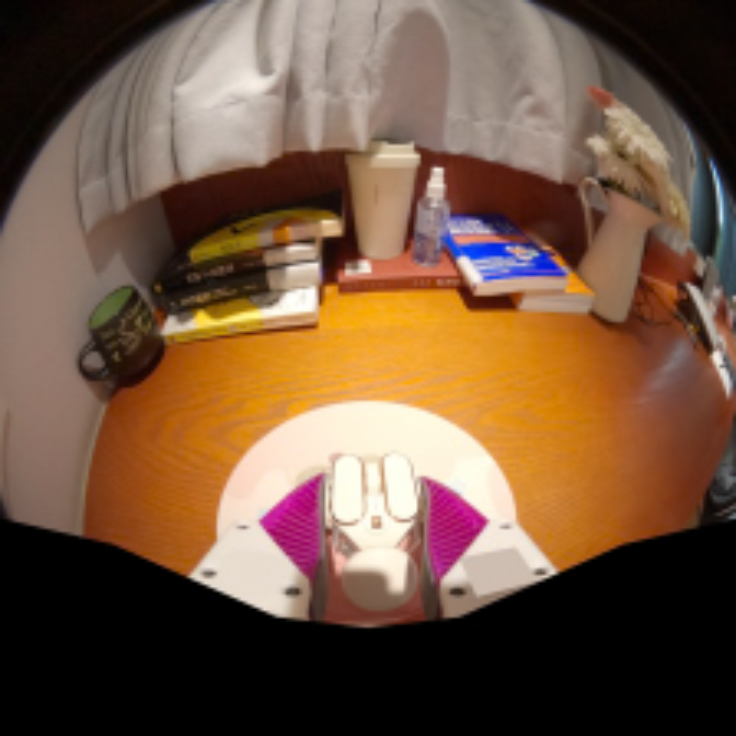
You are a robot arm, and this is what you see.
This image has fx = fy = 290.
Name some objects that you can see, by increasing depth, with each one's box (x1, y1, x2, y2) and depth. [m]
- white round mat: [217, 401, 516, 536], 0.225 m
- white tumbler: [345, 141, 421, 260], 0.276 m
- clear spray bottle: [411, 168, 450, 266], 0.302 m
- yellow book: [161, 286, 319, 345], 0.309 m
- blue book: [444, 214, 568, 296], 0.335 m
- red book: [338, 243, 463, 292], 0.355 m

